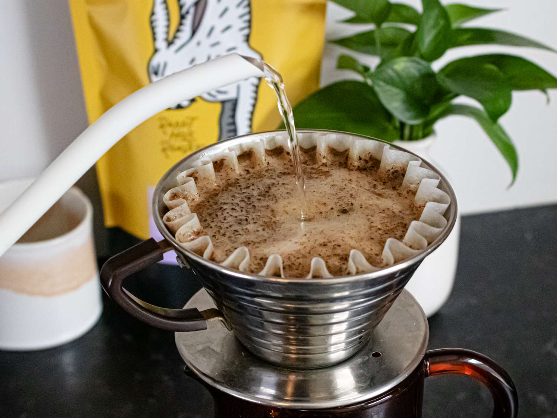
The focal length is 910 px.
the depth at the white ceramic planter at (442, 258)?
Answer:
roughly 528 mm
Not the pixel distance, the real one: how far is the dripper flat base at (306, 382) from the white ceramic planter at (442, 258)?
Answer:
roughly 197 mm
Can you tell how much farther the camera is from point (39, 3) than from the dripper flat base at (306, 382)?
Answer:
roughly 160 mm
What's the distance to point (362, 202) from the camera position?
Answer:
roughly 373 mm
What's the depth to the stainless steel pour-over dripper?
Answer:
roughly 320 mm
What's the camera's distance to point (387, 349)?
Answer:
roughly 369 mm
